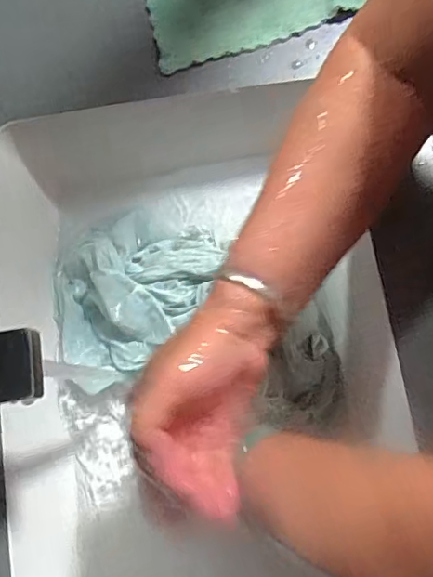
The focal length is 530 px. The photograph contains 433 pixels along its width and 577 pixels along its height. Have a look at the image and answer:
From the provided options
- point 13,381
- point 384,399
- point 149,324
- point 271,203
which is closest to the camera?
point 13,381

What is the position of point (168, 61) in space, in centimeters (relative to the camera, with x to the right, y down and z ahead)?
(-4.5, -21.5, 50.3)

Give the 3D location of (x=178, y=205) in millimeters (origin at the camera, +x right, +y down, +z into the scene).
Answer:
(-41, -91, 579)

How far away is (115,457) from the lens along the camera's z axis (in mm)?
537

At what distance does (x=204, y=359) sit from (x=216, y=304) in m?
0.041

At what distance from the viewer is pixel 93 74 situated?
0.509m

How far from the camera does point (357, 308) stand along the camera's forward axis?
517 millimetres

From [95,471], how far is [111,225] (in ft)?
0.841

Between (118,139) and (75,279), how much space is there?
15.0 cm

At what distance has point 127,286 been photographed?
53.0 cm

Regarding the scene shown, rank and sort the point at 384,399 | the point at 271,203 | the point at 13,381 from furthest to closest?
the point at 384,399 > the point at 271,203 > the point at 13,381

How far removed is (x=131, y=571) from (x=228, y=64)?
496 mm

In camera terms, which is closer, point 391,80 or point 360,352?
point 391,80

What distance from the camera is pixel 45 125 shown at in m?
0.514

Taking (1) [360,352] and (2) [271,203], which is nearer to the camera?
(2) [271,203]

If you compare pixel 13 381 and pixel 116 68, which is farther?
pixel 116 68

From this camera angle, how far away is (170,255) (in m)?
0.548

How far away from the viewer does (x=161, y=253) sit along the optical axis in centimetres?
55.2

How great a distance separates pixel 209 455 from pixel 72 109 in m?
0.343

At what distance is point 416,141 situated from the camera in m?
0.378

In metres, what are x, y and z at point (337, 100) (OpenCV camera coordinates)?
(0.083, -0.128, 0.358)

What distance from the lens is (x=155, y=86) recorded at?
1.649 ft
